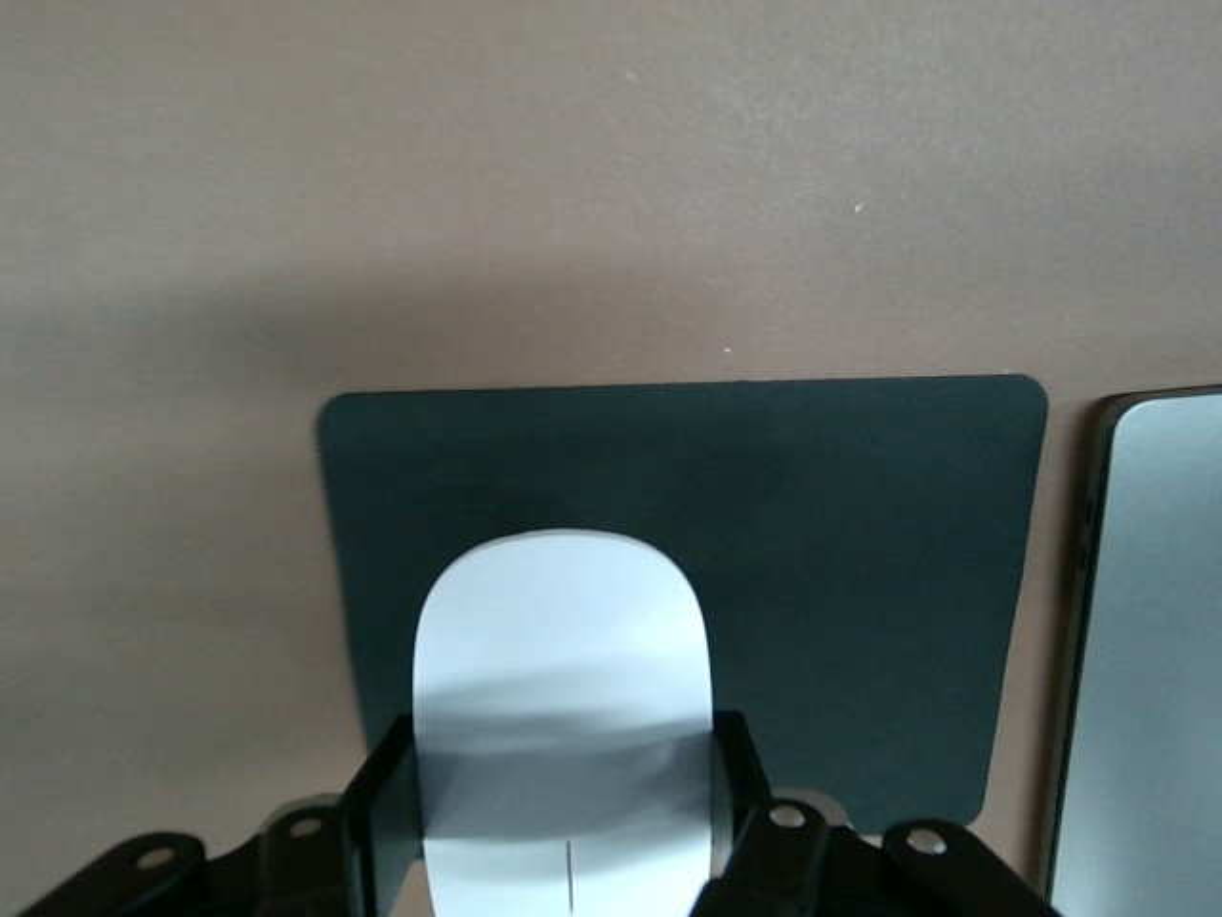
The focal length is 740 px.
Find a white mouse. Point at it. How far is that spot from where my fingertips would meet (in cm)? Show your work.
Where the fingertips would meet: pixel (570, 746), depth ≈ 16.4 cm
White mouse: pixel (562, 688), depth ≈ 14.5 cm
Forward = object depth - fingertip depth = 14.5 - 16.4 = -1.9 cm
Right of the fingertips ≈ 0.0 cm
Down from the fingertips ≈ -1.9 cm
Straight-line distance = √(forward² + right² + down²) = √((-1.9)² + 0.0² + (-1.9)²) = 2.7 cm
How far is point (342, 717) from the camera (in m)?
0.235
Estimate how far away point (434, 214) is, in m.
0.191
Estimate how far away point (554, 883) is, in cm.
15.6
